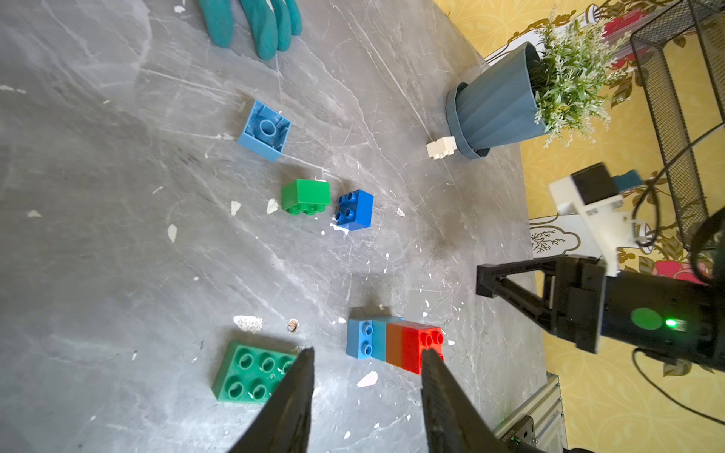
### To stretch a string straight from the camera to one object, which needs the longer string, the blue brick seen at 354,210 or the white brick seen at 441,148?
the white brick

### After a horizontal mirror of the image, is the white brick seen at 441,148 found to the right or left of the small green brick seen at 306,195?
left

### If the blue brick seen at 354,210 and the white brick seen at 441,148 were lined up directly in front of the lens without changing how far each is from it, which would stay fully visible, the white brick seen at 441,148 or the blue brick seen at 354,210?
the blue brick

### Cropping away the upper part of the picture bit by bit, which of the blue brick seen at 354,210 or the long light-blue brick seen at 366,339 is the last to remain?
the long light-blue brick

### If only the light-blue square brick seen at 264,129 can be moved, which way, right or left, should it go in the camera image to line up with the gripper?
right

### Which edge of the image, left or right, should be trimmed inward to remove the long light-blue brick seen at 366,339 while keeping the long green brick seen at 251,370?
right

